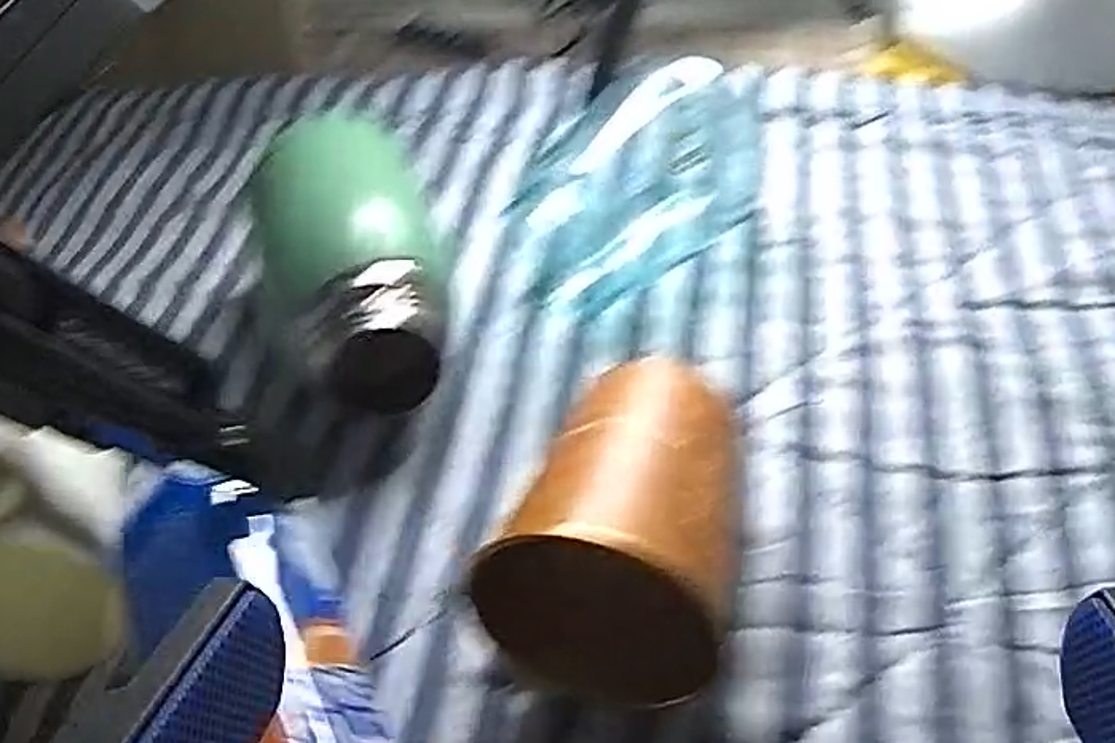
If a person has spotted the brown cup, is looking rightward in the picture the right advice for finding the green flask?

No.

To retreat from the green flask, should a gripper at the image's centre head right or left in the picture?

Right.

